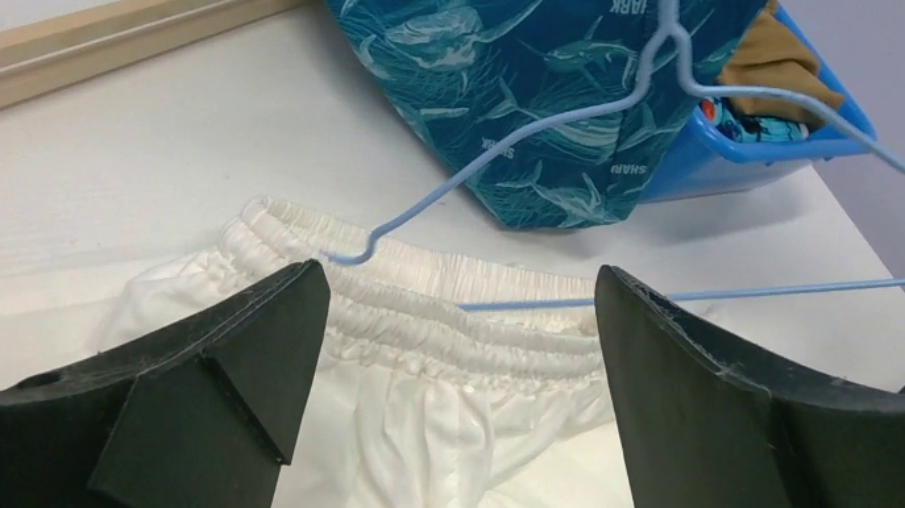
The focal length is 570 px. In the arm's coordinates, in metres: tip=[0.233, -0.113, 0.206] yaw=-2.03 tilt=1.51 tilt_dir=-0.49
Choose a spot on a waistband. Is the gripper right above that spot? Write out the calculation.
Waistband: at (464, 324)
Going straight down, the gripper lands at: (290, 439)
Error right in the picture ≈ 0.072 m
Error up in the picture ≈ 0.059 m
Picture right, in the arm's axes = (cos(yaw), sin(yaw)) = (cos(-2.03), sin(-2.03)) = (-0.443, -0.896)
Picture up, in the arm's axes = (-sin(yaw), cos(yaw)) = (0.896, -0.443)
Move = error right × picture right + error up × picture up = 0.072 × (-0.443, -0.896) + 0.059 × (0.896, -0.443) = (0.021, -0.091) m
Goal = tip + move = (0.233, -0.113) + (0.021, -0.091) = (0.254, -0.204) m
Distance to move = √(0.021² + (-0.091)²) = 0.093 m
Lined up (within 0.02 m)? 0.093 ≥ 0.02, so no
